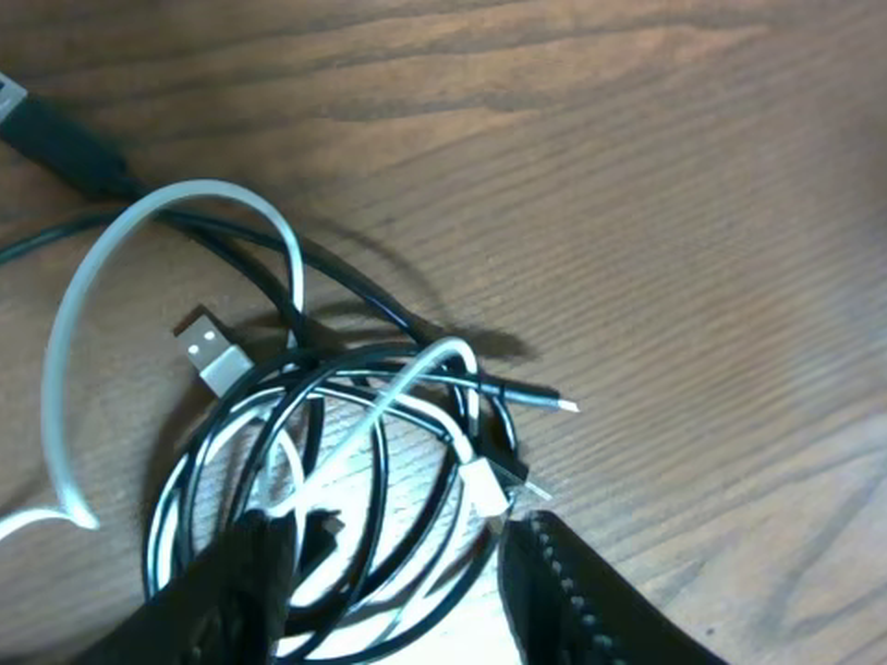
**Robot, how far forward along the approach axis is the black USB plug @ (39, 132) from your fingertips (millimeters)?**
90 millimeters

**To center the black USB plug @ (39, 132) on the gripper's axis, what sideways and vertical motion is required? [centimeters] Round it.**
9 centimeters to the left, then 5 centimeters up

